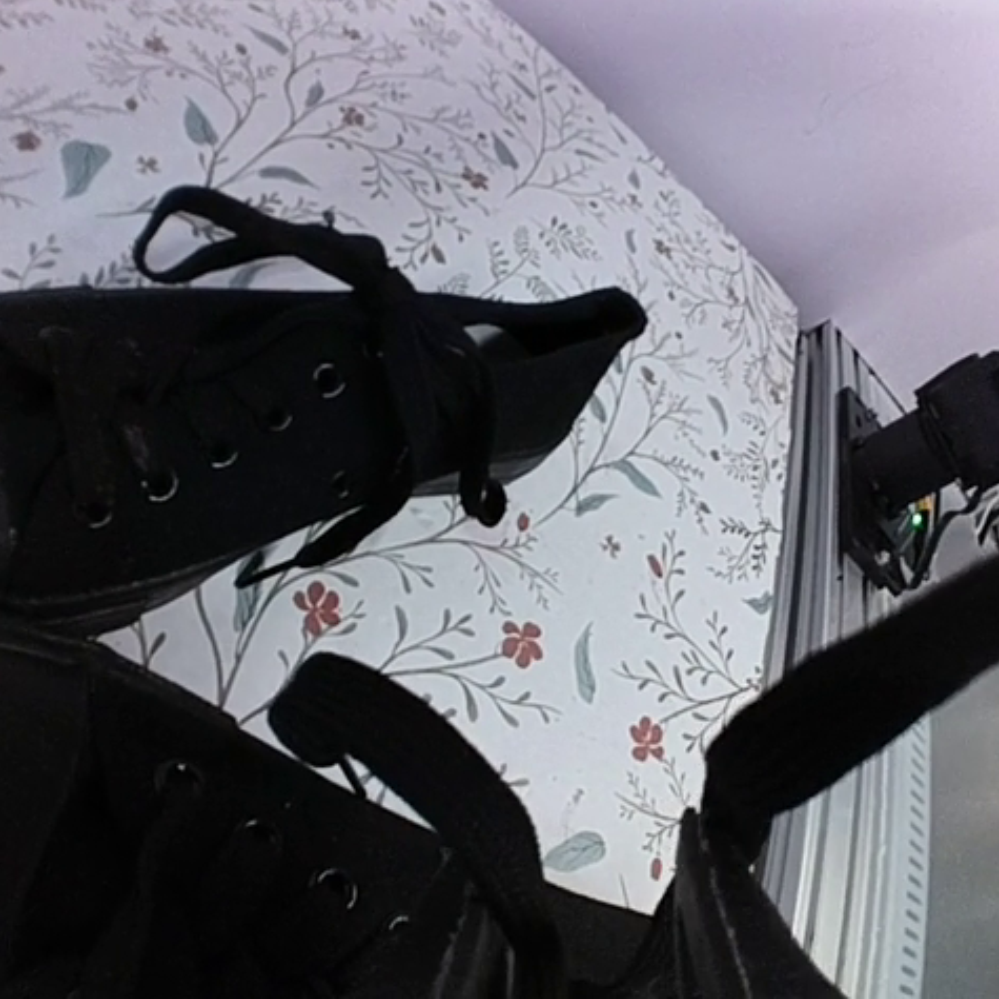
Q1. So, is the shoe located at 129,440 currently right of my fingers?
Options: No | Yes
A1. No

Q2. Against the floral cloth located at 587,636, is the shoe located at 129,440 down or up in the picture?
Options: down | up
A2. up

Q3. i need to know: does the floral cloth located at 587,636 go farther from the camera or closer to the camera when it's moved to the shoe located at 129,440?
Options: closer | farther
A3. closer

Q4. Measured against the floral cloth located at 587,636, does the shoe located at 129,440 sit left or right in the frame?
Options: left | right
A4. left

